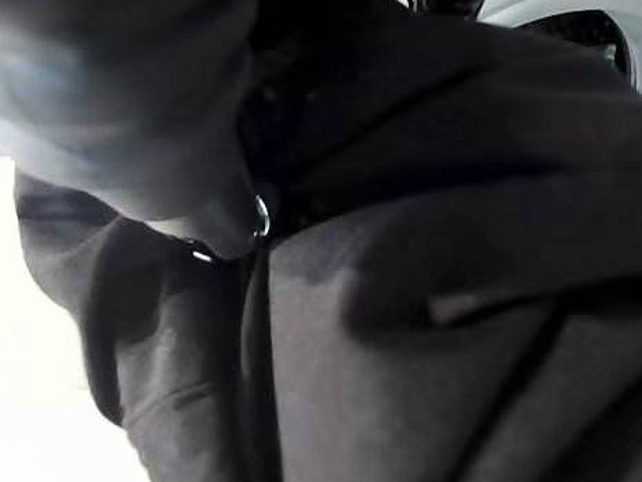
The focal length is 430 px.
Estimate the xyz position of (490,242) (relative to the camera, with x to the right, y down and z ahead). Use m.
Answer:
(0.028, 0.000, 0.071)

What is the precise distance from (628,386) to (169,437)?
3.69 inches

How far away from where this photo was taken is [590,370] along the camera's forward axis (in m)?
0.064

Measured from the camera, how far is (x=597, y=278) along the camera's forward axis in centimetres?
6.5

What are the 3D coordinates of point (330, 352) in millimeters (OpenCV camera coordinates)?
(2, 20, 77)

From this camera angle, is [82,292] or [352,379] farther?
[82,292]

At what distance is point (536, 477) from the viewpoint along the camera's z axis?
0.067 metres

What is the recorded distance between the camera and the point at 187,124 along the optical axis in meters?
0.070

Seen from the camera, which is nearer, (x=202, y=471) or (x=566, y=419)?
(x=566, y=419)

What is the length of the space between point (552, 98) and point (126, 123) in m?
0.069

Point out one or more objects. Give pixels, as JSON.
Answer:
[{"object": "garment", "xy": [453, 329]}]

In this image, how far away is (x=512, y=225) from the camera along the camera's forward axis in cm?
6.9

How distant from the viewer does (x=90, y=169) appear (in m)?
0.078

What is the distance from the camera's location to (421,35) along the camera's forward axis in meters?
0.081

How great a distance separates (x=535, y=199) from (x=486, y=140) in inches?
0.51

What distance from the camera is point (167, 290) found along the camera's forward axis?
110 millimetres

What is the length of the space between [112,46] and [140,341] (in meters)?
0.078
